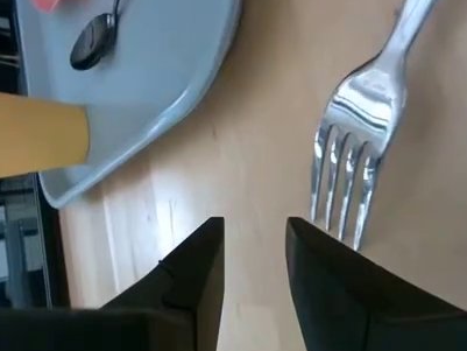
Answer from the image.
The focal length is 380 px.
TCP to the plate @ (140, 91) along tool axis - 0.166m
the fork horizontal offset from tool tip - right by 0.034m
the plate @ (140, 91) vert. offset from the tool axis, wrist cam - up by 0.018m
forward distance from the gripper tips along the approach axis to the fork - 0.018m
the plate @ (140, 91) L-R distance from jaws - left by 0.064m
